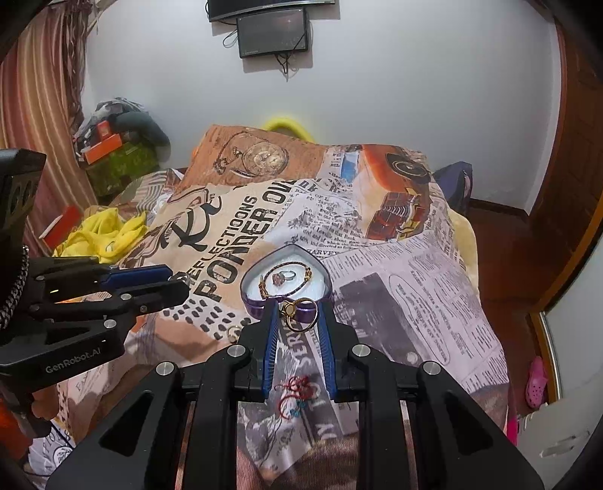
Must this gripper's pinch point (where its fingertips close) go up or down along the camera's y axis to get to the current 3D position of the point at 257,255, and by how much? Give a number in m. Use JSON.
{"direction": "up", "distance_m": 0.028}

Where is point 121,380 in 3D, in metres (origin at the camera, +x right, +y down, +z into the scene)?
(-0.170, 0.129, 0.155)

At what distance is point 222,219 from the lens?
1.253ft

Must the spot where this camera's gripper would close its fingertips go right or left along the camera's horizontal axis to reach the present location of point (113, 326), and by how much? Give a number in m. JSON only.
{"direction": "left", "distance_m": 0.086}

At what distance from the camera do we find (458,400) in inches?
1.83

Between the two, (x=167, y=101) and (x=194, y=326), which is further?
(x=167, y=101)

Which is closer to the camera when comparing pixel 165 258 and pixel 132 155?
pixel 165 258

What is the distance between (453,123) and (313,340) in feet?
5.092

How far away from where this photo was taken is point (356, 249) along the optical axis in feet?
1.068

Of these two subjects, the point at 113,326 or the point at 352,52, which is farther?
the point at 352,52

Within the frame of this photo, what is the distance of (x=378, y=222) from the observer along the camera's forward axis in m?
0.380

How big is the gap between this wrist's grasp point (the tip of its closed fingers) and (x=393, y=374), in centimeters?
7.3

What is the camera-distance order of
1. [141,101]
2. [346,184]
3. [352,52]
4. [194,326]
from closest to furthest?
[194,326] → [346,184] → [352,52] → [141,101]

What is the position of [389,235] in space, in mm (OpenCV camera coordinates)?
(160, -24, 368)

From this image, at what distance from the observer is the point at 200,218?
0.373 m

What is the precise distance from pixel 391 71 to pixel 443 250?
120.5cm

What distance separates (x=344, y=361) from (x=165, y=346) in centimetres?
19.9

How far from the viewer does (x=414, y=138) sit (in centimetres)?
119.3

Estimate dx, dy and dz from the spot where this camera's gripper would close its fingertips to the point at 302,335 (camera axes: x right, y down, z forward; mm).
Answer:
(7, 52, 98)

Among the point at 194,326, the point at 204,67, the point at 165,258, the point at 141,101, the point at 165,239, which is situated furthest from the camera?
the point at 141,101

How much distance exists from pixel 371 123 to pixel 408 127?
23.9 cm

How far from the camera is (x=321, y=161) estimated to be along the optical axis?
694 millimetres

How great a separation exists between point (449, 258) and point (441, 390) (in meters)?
0.354

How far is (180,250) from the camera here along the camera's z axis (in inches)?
12.60

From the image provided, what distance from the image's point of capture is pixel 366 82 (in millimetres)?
1029

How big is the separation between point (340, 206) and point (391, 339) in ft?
0.827

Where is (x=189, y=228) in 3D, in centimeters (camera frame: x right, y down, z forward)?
(-17.1, -3.4, 35.3)
